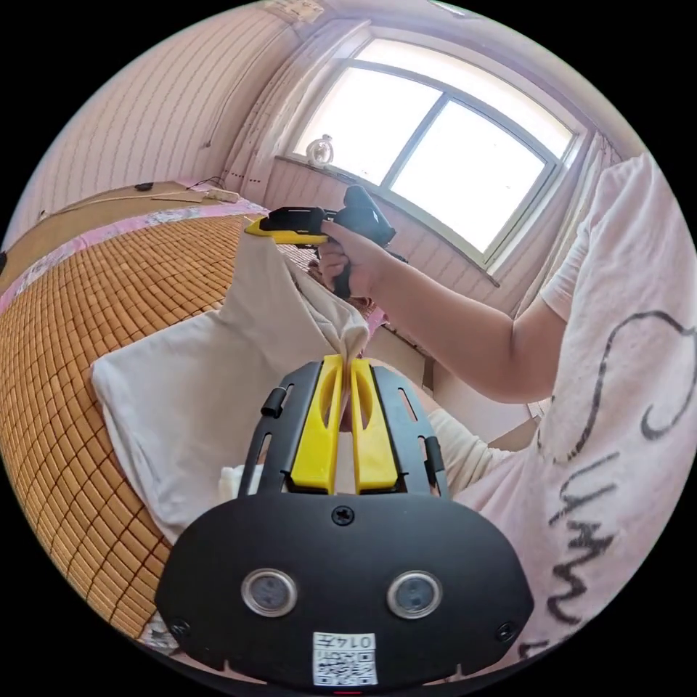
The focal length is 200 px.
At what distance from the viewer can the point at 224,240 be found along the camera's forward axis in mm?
556

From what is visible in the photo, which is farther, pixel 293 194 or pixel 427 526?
pixel 293 194

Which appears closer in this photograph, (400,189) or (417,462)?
(417,462)

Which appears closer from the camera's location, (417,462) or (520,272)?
(417,462)

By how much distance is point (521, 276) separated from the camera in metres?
1.115

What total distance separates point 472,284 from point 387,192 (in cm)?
93.3

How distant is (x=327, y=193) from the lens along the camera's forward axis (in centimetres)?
126.5

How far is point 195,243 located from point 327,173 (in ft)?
4.186

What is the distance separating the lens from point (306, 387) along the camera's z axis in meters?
0.094

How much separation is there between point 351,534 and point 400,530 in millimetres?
13

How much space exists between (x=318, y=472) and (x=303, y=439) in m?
0.014

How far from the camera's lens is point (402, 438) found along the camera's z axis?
0.073 m

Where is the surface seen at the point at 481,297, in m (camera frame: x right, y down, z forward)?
(0.984, -0.453, 1.333)

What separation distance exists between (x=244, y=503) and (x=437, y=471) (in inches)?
2.52

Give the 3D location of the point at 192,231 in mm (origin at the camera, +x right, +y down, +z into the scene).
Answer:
(-566, -443, 509)

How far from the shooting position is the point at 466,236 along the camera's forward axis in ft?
4.106

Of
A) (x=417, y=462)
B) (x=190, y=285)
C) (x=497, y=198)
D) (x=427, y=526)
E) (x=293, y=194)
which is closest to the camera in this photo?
(x=427, y=526)

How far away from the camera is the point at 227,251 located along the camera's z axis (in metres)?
0.522

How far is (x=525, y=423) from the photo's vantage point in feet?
2.040

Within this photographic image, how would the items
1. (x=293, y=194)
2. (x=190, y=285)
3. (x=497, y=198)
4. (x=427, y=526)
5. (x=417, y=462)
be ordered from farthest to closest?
(x=293, y=194)
(x=497, y=198)
(x=190, y=285)
(x=417, y=462)
(x=427, y=526)

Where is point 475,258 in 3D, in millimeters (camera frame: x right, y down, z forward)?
(904, -721, 1231)

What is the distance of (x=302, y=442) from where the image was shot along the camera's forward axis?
0.233 feet

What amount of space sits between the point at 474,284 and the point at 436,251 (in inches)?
14.75
